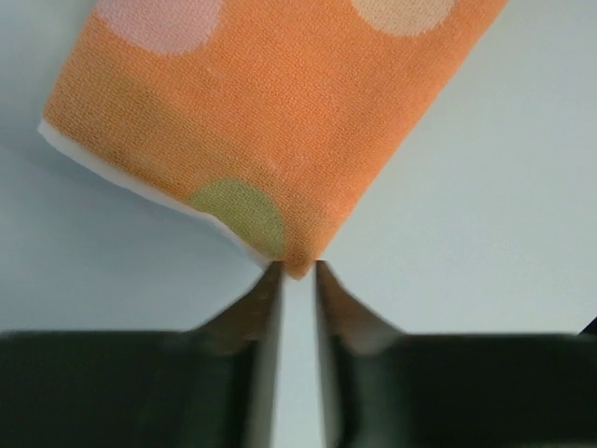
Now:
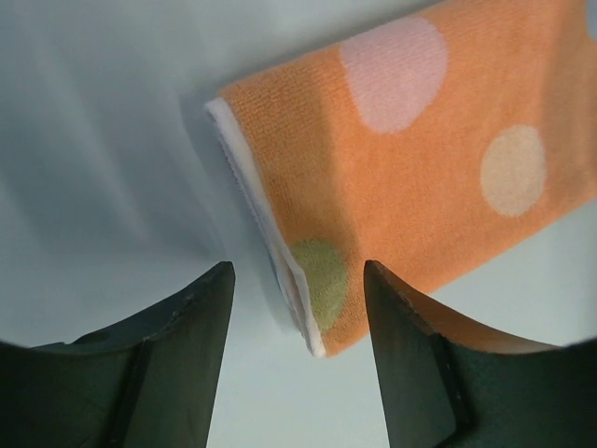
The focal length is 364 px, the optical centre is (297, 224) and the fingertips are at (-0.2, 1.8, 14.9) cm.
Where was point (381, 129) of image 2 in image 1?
[188, 45]
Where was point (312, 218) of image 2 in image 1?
[190, 167]
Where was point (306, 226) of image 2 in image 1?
[189, 177]
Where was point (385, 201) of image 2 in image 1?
[256, 107]
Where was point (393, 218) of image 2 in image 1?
[279, 119]
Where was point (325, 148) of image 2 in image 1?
[141, 102]
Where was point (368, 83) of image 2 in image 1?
[131, 16]
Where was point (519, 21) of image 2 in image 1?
out of view
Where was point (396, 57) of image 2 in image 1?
out of view
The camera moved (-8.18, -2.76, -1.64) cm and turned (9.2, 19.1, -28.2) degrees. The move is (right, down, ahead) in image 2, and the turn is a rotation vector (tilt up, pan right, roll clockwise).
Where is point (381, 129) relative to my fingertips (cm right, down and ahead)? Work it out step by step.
In image 1: (188, 45)
Lens distortion: small
Corrected for the turn = (188, 45) rotated by (-9.2, -19.1, 28.2) degrees = (152, 34)
Shift in x = 152 - 381 = -229 px
Pixels from centre = 152 - 297 = -145 px
Depth = (focal length * move right - pixels from centre * move ahead) / shift = (364 * (-8.18) - (-145) * (-1.64)) / (-229) = (-2977.52 - 237.8) / (-229) = -3215.32 / (-229) = 14.0 cm
Right of the camera = (x - centre x) * depth / focal length = (381 - 297) * 14.0 / 364 = 3.2 cm
Down from the camera = (y - centre y) * depth / focal length = (129 - 224) * 14.0 / 364 = -3.7 cm
From the fingertips = (right, down, depth) - fingertips = (3.2, -3.7, 14.0) - (-0.2, 1.8, 14.9) = (3.4, -5.5, -0.9) cm
Between the fingers? no
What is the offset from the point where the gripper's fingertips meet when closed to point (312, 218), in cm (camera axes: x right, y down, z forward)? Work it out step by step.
In image 1: (190, 167)
Lens distortion: small
Corrected for the turn = (190, 167) rotated by (-9.2, -19.1, 28.2) degrees = (81, 139)
Shift in x = 81 - 312 = -231 px
Pixels from centre = 81 - 297 = -216 px
Depth = (focal length * move right - pixels from centre * move ahead) / shift = (364 * (-8.18) - (-216) * (-1.64)) / (-231) = (-2977.52 - 354.24) / (-231) = -3331.76 / (-231) = 14.4 cm
Right of the camera = (x - centre x) * depth / focal length = (312 - 297) * 14.4 / 364 = 0.6 cm
Down from the camera = (y - centre y) * depth / focal length = (218 - 224) * 14.4 / 364 = -0.2 cm
From the fingertips = (right, down, depth) - fingertips = (0.6, -0.2, 14.4) - (-0.2, 1.8, 14.9) = (0.8, -2.0, -0.5) cm
Between the fingers? maybe
